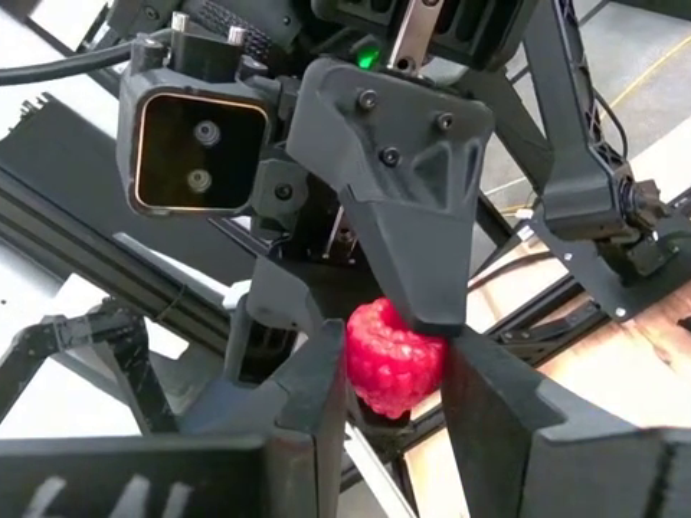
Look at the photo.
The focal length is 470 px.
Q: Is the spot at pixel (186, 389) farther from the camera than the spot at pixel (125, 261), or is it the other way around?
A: The spot at pixel (186, 389).
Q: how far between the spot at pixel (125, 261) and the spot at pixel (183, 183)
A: ~11.2 in.
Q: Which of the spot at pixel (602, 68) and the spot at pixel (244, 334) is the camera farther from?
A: The spot at pixel (602, 68).
